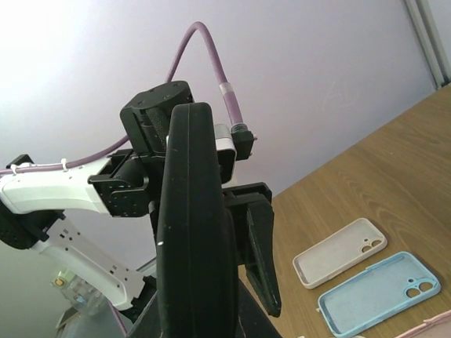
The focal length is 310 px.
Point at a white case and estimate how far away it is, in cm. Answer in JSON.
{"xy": [359, 239], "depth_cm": 51.3}
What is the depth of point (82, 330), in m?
0.90
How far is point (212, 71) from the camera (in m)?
0.69
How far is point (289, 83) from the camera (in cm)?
71.1
